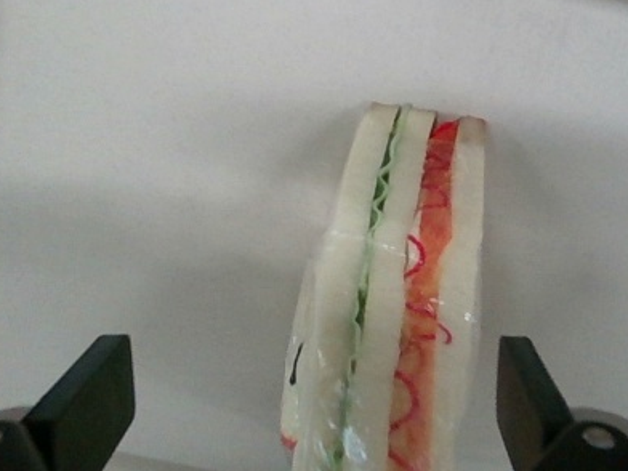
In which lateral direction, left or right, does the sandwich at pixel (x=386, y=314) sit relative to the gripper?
right

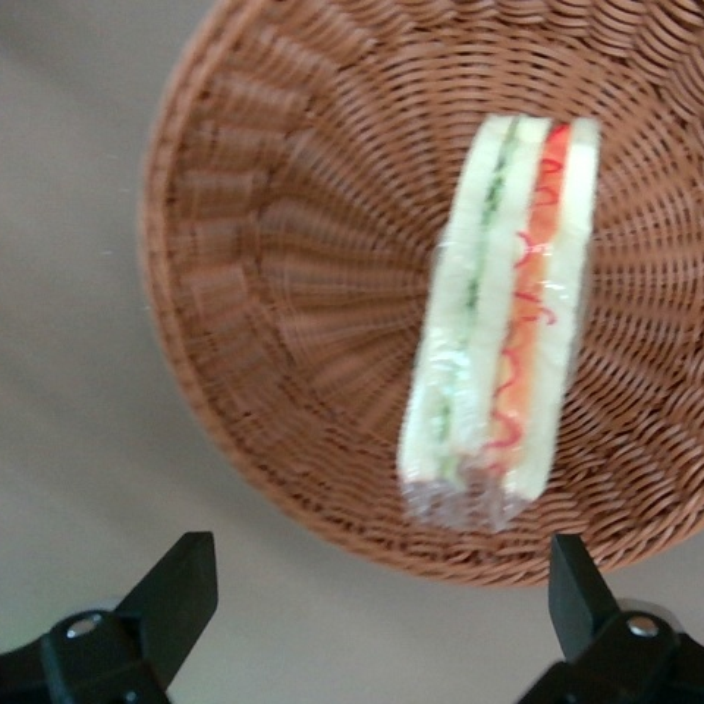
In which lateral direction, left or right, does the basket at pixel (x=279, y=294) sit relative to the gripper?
left

